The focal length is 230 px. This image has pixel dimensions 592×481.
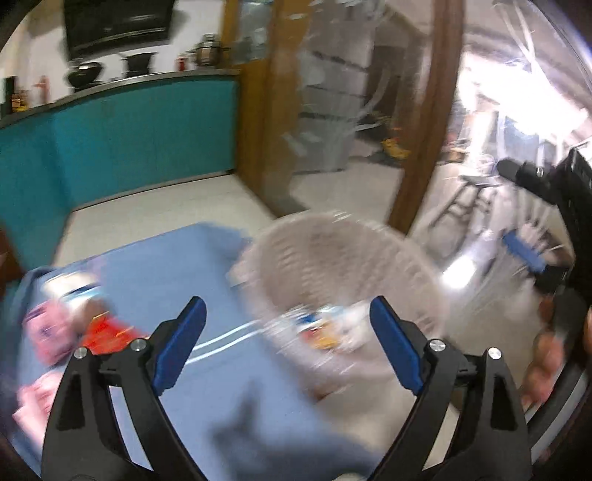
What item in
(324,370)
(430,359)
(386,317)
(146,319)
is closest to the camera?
(430,359)

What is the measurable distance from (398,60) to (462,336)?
32.45 inches

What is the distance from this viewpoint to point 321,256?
0.418m

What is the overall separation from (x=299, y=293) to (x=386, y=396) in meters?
0.300

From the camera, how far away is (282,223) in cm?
34.4

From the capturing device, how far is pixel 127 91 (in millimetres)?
874

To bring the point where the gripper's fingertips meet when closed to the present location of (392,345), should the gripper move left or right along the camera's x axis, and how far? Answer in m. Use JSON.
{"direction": "right", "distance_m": 0.045}

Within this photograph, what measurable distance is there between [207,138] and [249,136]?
1.038 ft

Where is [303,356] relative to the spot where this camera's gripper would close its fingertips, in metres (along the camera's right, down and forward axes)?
(0.015, 0.070, 0.052)

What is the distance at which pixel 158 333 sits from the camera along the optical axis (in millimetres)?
75

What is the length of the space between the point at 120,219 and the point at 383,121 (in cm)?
137.7

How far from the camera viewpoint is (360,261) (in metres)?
0.412

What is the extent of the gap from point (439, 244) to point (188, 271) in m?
0.603

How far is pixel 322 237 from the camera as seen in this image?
398 mm

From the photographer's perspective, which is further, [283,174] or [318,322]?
[283,174]

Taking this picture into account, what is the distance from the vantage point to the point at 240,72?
1.193 m

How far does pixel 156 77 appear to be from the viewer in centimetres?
92.4

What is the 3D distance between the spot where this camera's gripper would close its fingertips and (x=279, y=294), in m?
0.283

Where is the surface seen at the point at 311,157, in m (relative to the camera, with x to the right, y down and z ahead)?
(0.100, -0.327, 0.874)

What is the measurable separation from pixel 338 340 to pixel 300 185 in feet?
2.478

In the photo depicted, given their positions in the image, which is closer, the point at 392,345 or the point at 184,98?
the point at 392,345

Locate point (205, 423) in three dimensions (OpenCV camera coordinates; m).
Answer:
(-0.078, 0.178, 0.155)

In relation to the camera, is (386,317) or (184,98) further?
(184,98)

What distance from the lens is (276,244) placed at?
13.62 inches

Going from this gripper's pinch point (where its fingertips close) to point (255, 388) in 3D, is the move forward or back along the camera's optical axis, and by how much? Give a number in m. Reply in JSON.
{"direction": "forward", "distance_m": 0.063}

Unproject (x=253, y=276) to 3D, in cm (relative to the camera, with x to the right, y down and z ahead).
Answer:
(-3.8, 4.3, 25.3)

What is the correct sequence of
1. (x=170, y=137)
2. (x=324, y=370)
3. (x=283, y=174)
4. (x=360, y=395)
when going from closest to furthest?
(x=324, y=370), (x=360, y=395), (x=283, y=174), (x=170, y=137)
